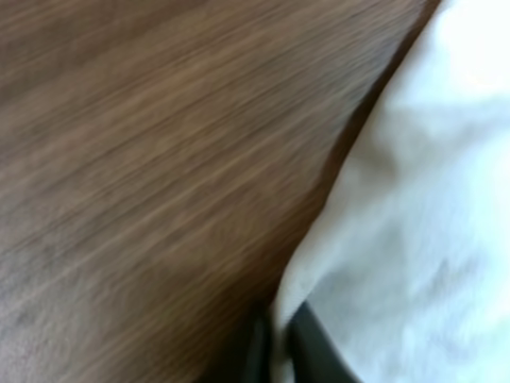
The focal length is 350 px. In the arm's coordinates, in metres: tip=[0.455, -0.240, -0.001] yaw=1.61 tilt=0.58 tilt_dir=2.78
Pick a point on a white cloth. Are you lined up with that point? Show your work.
White cloth: at (454, 267)
Where the gripper would land: (277, 314)
Gap right in the picture ≈ 0.061 m
Gap up in the picture ≈ 0.012 m
Picture right, in the arm's axes = (cos(yaw), sin(yaw)) = (cos(1.61), sin(1.61)) = (-0.039, 0.999)
Picture up, in the arm's axes = (-sin(yaw), cos(yaw)) = (-0.999, -0.039)
Move = gap right · picture right + gap up · picture up = 0.061 · (-0.039, 0.999) + 0.012 · (-0.999, -0.039) = (-0.014, 0.060) m
Target = tip + move = (0.455, -0.240) + (-0.014, 0.060) = (0.441, -0.180) m
Distance to move = √((-0.014)² + 0.060²) = 0.062 m
Lined up (within 0.02 m)? 0.062 ≥ 0.02, so no
